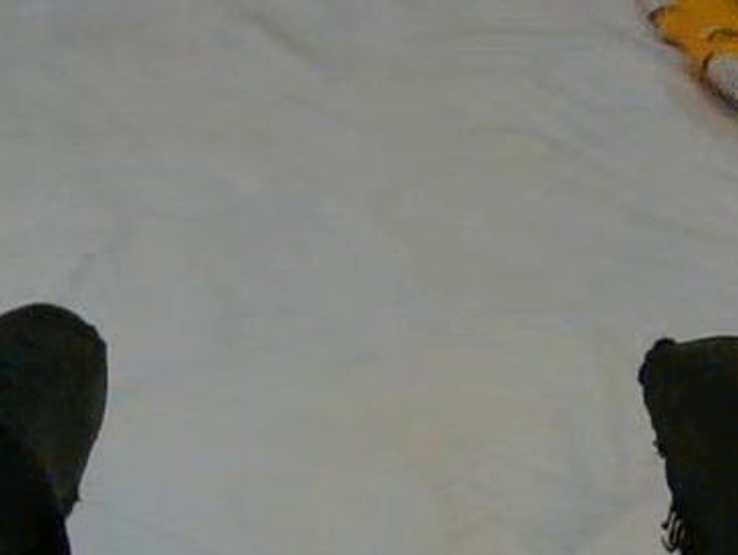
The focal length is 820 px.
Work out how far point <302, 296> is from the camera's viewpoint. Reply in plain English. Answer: 0.380 meters.
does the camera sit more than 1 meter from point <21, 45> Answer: No.
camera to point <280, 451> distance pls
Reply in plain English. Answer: Around 0.310 meters.
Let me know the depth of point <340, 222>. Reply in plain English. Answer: I'd estimate 0.426 meters.
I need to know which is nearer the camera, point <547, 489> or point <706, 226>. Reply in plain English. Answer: Point <547, 489> is closer.
